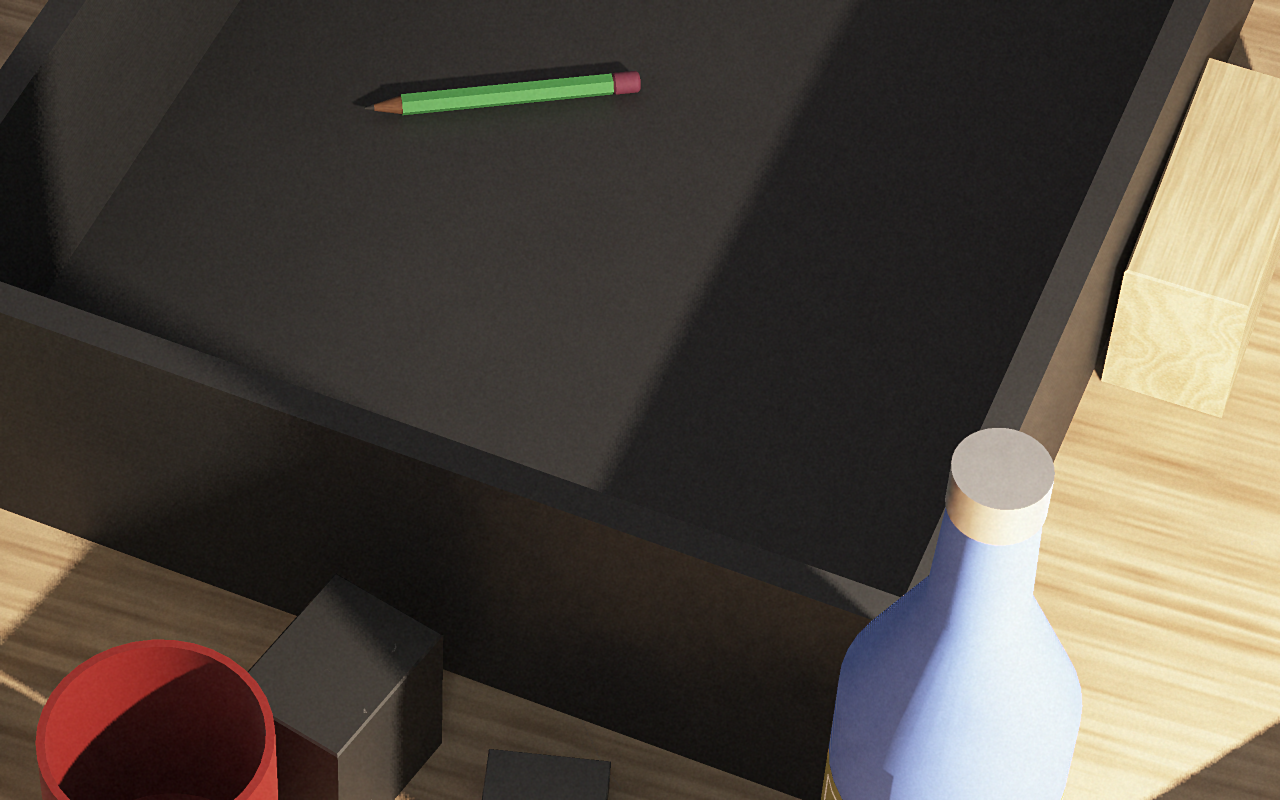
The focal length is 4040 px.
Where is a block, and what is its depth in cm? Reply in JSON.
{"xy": [1204, 247], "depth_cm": 153.3}
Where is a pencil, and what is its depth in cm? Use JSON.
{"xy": [511, 93], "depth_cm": 164.4}
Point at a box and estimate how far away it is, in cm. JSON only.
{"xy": [352, 697], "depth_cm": 138.6}
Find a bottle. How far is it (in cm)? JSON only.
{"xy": [964, 654], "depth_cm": 120.9}
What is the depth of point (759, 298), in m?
1.592
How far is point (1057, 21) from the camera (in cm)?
169.4
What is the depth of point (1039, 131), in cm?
165.4
